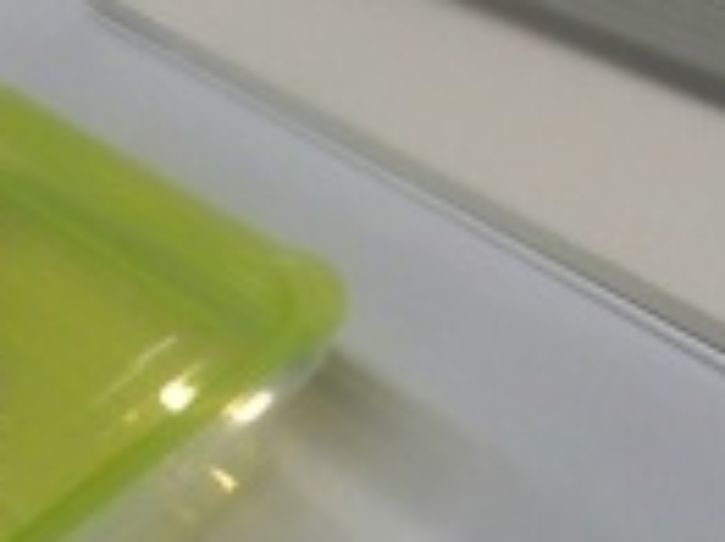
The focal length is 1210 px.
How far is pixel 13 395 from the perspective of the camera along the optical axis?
306 mm

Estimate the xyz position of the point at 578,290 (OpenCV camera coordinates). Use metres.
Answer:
(0.057, 0.005, 0.324)

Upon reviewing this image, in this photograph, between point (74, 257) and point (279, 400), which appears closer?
point (279, 400)

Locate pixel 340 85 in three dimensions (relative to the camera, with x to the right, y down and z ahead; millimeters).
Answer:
(-7, -59, 379)

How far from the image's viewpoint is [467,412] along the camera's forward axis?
0.975 feet

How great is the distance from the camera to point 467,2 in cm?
41.1

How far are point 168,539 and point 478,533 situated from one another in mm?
69

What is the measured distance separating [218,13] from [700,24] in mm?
163

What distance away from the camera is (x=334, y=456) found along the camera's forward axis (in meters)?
0.29

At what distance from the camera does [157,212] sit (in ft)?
1.05

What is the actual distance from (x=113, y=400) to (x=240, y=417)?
5.0 cm

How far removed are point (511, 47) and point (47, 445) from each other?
0.20 metres

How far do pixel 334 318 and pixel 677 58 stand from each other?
16.5cm

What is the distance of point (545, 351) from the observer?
1.017 feet

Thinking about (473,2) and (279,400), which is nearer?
(279,400)

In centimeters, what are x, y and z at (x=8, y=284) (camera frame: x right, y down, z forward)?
(-9.9, 0.4, 33.6)

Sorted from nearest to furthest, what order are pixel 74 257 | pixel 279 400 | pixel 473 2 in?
pixel 279 400 → pixel 74 257 → pixel 473 2

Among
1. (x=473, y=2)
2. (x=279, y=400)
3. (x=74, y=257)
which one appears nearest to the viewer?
(x=279, y=400)

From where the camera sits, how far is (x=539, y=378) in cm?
30.4

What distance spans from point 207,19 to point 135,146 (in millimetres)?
58

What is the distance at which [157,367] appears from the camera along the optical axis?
30.9 centimetres

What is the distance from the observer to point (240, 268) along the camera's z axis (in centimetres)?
30.3
